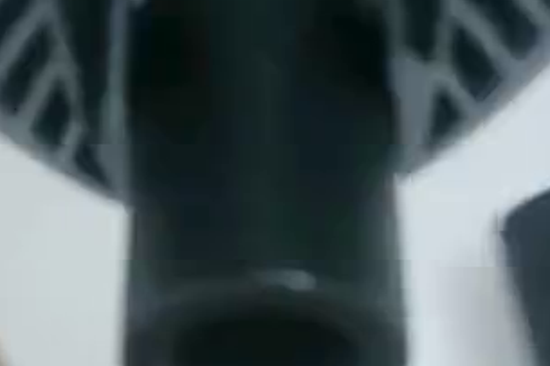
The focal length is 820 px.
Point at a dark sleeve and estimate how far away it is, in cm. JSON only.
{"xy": [262, 265], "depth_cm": 10.0}
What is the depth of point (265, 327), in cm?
12.5
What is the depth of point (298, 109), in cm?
11.0
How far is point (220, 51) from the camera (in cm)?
11.5
